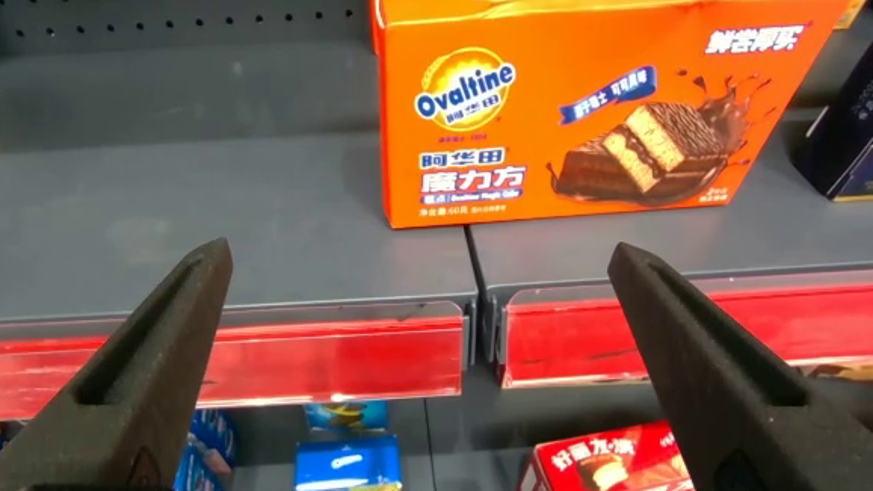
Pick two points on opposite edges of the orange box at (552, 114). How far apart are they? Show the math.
Real span ≈ 17.3 cm
Opposite edges: (381, 114), (780, 114)
Span in pixels = 780 - 381 = 399 px
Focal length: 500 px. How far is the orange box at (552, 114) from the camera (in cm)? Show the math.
Depth = focal length * real span / span in pixels = 500 * 17.3 / 399 = 21.7 cm
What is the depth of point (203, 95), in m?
0.356
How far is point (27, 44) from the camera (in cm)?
41.3
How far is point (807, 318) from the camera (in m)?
0.220
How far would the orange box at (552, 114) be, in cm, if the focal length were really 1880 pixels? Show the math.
Depth = focal length * real span / span in pixels = 1880 * 17.3 / 399 = 81.5 cm
